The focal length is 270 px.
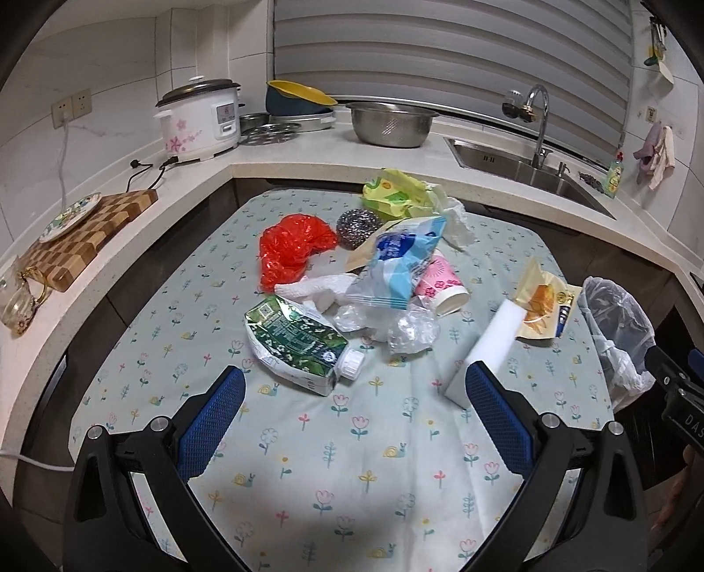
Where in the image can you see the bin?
[616,335]

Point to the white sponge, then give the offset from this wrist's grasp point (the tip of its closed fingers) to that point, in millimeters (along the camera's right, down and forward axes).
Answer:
(480, 348), offset (108, 18, 78)

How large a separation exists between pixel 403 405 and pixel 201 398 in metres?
0.205

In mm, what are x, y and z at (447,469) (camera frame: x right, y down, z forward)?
(84, 163, 191)

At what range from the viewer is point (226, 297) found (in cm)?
34.6

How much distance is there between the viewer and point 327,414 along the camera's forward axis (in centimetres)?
23.4

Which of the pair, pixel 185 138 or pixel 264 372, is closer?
pixel 264 372

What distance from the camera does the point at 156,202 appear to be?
427 millimetres

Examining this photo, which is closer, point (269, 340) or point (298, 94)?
point (269, 340)

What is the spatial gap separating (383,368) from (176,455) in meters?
0.235

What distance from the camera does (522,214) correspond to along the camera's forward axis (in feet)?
1.717

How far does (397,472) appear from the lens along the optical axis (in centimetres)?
19.2

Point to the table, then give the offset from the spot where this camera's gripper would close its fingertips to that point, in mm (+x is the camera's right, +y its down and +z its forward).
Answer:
[352,462], offset (0, 118, 69)

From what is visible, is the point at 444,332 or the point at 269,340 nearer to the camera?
the point at 269,340

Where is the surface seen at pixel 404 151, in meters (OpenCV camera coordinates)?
(0.138, -0.361, 0.658)

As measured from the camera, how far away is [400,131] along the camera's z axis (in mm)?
634

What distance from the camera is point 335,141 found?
71.5cm

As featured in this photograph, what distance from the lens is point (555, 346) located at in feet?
0.930

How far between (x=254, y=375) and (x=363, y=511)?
0.173 meters

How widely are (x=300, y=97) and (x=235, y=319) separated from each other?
0.765 m
